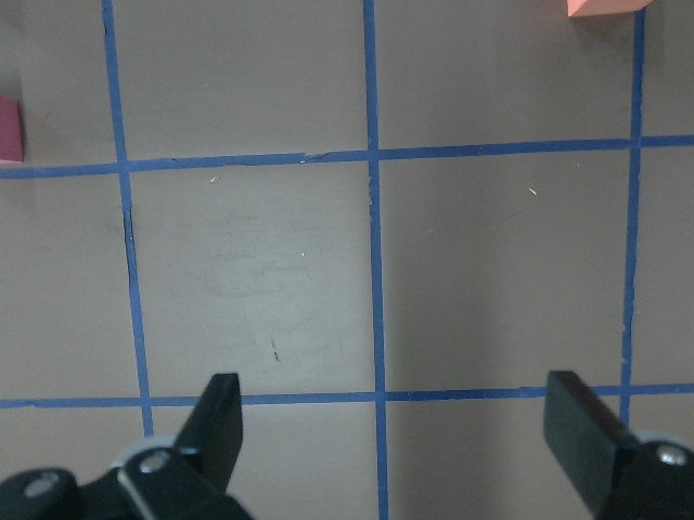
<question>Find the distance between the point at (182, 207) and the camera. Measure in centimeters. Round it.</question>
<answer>49 centimeters.</answer>
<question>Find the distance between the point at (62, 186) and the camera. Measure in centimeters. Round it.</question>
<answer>49 centimeters.</answer>
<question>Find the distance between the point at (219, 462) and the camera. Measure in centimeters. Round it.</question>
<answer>12 centimeters.</answer>
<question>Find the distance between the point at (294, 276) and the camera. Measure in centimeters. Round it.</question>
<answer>49 centimeters.</answer>
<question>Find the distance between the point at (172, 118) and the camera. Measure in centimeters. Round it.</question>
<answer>48 centimeters.</answer>
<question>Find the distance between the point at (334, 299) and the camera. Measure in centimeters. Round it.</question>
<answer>50 centimeters.</answer>
